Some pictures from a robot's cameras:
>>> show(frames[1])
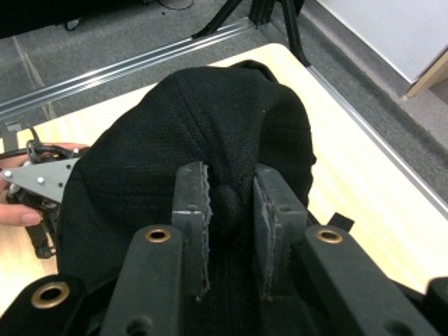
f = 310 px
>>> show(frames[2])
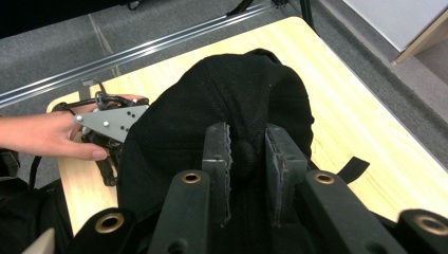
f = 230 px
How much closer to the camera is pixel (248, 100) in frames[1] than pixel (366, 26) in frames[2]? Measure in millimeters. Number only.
1219

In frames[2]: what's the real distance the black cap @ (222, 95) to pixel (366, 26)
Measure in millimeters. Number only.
1611

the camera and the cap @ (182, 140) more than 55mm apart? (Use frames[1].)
yes

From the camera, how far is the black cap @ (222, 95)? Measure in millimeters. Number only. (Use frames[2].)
129

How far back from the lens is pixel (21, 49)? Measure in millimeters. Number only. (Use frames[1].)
1305

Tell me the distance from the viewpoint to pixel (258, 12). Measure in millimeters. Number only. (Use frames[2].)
1455

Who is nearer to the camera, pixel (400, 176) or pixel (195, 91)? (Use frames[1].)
pixel (195, 91)

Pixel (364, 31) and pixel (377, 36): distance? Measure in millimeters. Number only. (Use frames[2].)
91

